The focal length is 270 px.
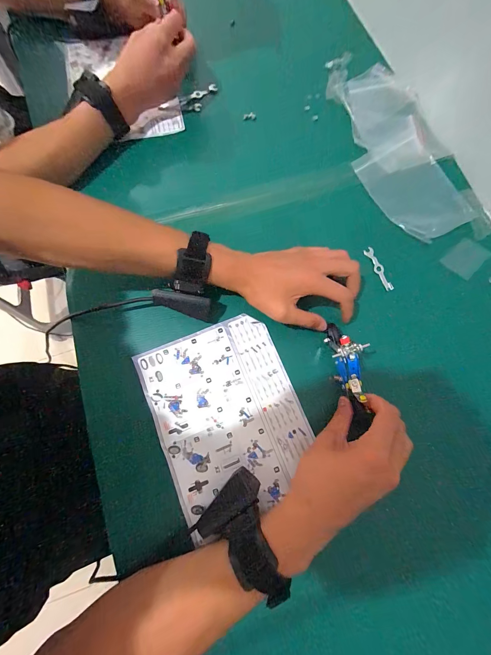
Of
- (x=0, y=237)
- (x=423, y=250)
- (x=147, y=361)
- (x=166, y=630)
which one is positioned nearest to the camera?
(x=166, y=630)

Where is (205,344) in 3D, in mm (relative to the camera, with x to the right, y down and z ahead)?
(-50, 24, 343)

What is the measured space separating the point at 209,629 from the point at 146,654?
0.051 metres

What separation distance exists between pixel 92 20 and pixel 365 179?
1.732 feet

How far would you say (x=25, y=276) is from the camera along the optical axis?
2.101 ft

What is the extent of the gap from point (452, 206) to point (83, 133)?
1.728 feet

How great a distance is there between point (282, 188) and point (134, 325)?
0.299 metres

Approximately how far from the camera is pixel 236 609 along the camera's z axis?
218 mm

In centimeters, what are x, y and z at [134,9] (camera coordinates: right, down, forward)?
(-17.6, -50.4, 45.9)

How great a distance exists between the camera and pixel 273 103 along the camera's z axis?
453 millimetres

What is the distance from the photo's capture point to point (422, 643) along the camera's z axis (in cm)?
39.0

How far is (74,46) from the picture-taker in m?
0.476

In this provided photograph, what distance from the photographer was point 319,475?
24.1 centimetres

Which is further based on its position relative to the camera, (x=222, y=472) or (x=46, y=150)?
(x=46, y=150)

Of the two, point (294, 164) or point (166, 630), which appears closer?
point (166, 630)

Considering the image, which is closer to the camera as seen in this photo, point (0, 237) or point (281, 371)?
point (0, 237)

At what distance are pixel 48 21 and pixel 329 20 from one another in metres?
0.511

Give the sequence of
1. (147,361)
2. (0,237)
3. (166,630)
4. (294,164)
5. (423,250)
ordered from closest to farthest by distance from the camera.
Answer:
(166,630)
(0,237)
(147,361)
(423,250)
(294,164)

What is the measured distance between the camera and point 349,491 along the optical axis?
22.4cm

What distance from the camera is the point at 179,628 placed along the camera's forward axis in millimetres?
213

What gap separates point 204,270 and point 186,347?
0.100 metres

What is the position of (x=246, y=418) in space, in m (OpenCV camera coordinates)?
(0.001, 0.110, 0.316)

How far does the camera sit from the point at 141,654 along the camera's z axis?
208mm
